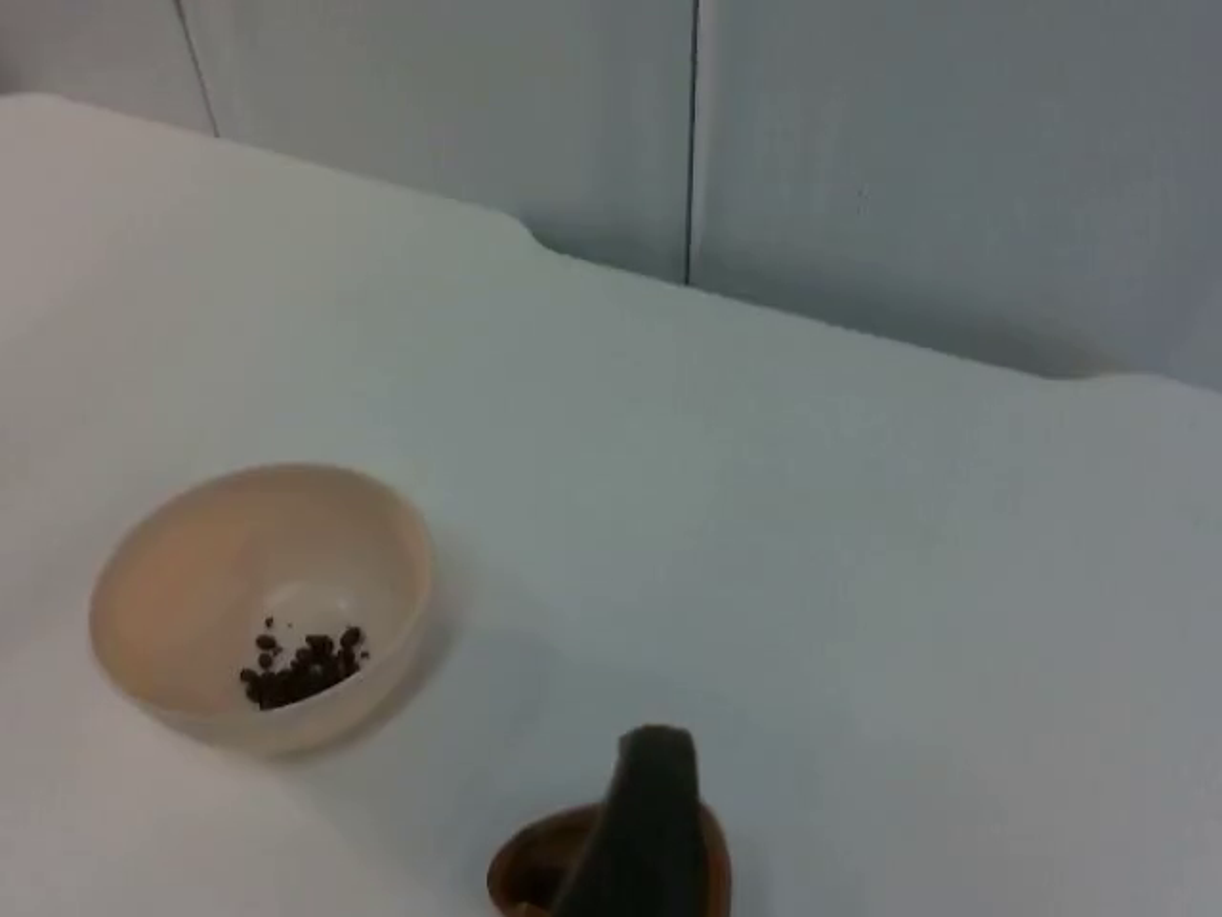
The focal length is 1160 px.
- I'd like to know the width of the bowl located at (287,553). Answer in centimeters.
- Roughly 14.5 centimeters.
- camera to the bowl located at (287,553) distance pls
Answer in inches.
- It's roughly 22.5 inches from the lens.
